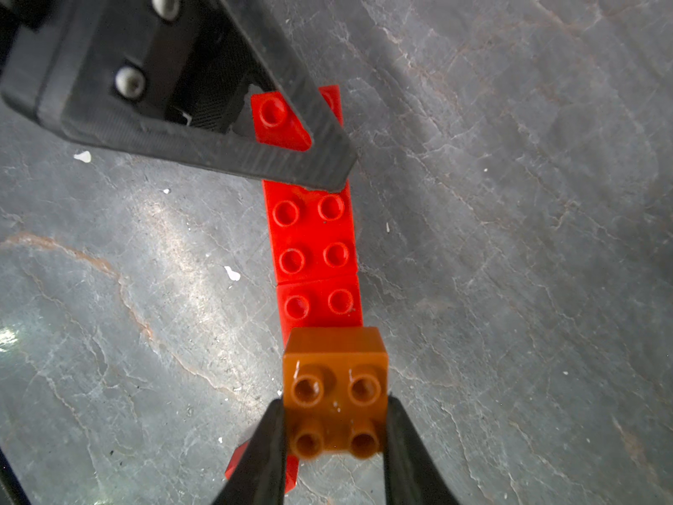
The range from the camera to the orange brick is three inches.
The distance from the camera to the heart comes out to four inches.
